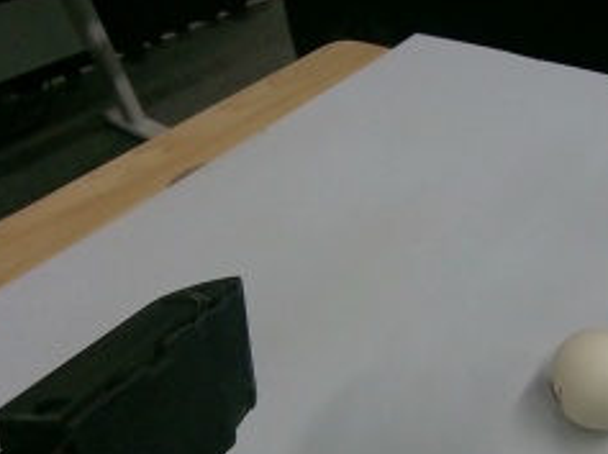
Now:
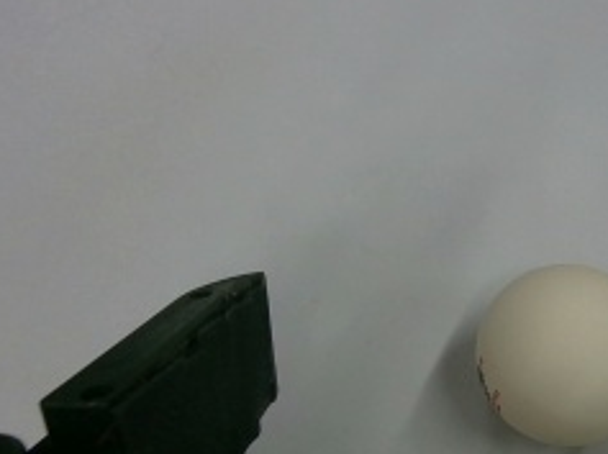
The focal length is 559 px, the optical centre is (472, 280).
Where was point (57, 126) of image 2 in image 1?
[302, 255]
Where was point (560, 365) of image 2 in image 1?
[595, 370]
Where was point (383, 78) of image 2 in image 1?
[491, 236]
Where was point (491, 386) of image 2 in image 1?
[557, 386]
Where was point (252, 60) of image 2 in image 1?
[413, 223]
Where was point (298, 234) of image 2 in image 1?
[442, 318]
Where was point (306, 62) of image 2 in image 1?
[445, 226]
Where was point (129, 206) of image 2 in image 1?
[344, 299]
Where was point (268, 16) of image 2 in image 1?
[422, 199]
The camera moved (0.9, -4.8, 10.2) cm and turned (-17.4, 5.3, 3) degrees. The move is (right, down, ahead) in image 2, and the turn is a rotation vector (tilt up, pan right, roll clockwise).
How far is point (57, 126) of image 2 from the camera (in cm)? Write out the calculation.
Same point in image 1: (302, 255)
Lens distortion: small
Corrected for the turn = (302, 255) rotated by (17.4, -5.3, -3) degrees = (225, 84)
Parallax in x = 225 − 57 = 168 px
Pixels from centre = 225 − 472 = -247 px
Depth = (focal length × move right − pixels from centre × move ahead) ÷ parallax = (559 × 0.9 − (-247) × 10.2) ÷ 168 = (503.1 − (-2519.4)) ÷ 168 = 3022.5 ÷ 168 = 18.0 cm
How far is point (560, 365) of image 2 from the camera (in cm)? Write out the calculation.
Same point in image 1: (595, 370)
Lens distortion: small
Corrected for the turn = (595, 370) rotated by (17.4, -5.3, -3) degrees = (541, 194)
Parallax in y = 194 − 365 = -171 px
Pixels from centre = 194 − 280 = -86 px
Depth = (focal length × move down − pixels from centre × move ahead) ÷ parallax = (559 × (-4.8) − (-86) × 10.2) ÷ (-171) = (-2683.2 − (-877.2)) ÷ (-171) = -1806 ÷ (-171) = 10.6 cm
